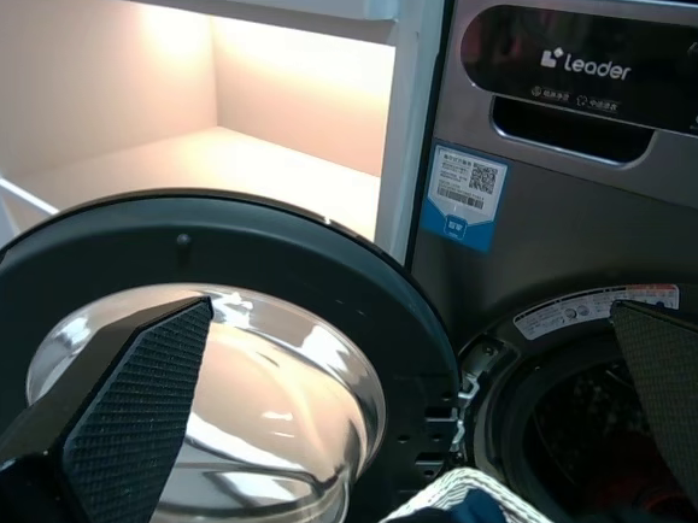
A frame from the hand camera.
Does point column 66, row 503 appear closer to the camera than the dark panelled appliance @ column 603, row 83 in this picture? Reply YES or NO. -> YES
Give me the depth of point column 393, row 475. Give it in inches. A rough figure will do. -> Roughly 19 in
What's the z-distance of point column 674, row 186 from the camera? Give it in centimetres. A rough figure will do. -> Roughly 29 cm
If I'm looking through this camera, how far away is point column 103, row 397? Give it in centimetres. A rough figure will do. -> Roughly 7 cm
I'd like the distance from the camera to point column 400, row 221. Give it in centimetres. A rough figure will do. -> Roughly 40 cm
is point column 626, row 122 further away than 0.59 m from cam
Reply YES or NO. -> NO
